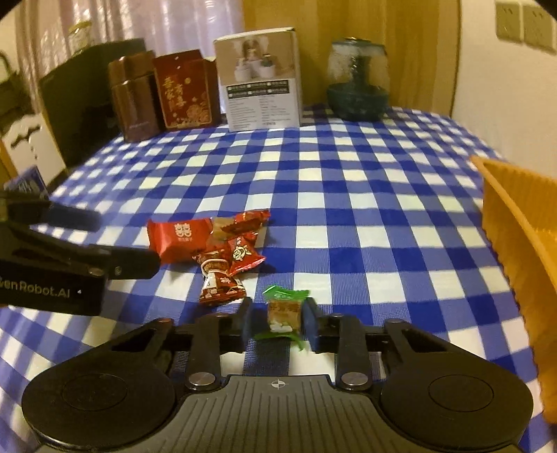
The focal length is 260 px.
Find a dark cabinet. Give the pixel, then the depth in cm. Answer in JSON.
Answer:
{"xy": [80, 101], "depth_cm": 53.9}

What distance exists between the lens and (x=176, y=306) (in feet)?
0.59

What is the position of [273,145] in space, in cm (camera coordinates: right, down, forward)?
(-0.6, -14.3, 37.4)

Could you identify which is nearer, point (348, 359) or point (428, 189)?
point (348, 359)

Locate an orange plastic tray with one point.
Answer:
(515, 216)

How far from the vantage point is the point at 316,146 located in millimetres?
362

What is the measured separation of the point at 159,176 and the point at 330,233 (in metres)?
0.25

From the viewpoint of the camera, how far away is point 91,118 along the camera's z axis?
23.09 inches

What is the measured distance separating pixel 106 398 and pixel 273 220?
211mm

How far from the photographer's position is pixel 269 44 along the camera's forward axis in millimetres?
326

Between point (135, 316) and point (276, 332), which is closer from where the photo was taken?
point (276, 332)

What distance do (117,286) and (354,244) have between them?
0.681ft

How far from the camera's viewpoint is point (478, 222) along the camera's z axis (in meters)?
0.22

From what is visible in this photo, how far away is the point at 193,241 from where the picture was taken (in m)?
0.20

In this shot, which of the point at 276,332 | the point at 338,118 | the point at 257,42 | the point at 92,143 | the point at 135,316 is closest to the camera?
the point at 276,332

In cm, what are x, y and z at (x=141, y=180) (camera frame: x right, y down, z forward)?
(-19.5, -8.7, 33.0)

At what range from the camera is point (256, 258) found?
192mm

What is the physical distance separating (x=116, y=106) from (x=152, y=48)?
1065mm

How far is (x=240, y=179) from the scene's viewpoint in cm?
30.7

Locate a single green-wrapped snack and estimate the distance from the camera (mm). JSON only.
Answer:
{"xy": [283, 309], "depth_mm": 134}
